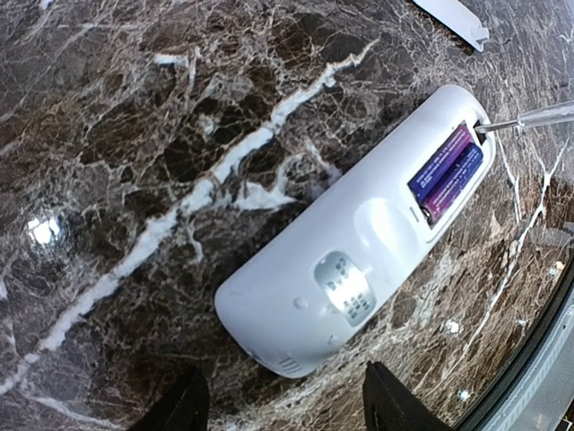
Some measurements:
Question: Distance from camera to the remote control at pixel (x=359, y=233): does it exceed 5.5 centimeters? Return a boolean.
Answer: True

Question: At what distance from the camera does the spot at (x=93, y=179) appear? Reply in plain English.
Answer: The camera sees the spot at (x=93, y=179) at a depth of 8.1 centimeters.

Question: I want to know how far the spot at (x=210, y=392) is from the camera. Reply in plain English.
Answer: In this image, the depth of the spot at (x=210, y=392) is roughly 7.7 centimeters.

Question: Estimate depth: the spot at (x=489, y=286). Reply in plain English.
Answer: The spot at (x=489, y=286) appears at a camera distance of 15.6 centimeters.

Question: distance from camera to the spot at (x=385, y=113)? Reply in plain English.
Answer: The distance from the camera to the spot at (x=385, y=113) is 11.7 centimeters.

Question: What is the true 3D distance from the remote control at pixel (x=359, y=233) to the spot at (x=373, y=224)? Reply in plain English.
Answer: The remote control at pixel (x=359, y=233) and the spot at (x=373, y=224) sit about 0.6 centimeters from each other.

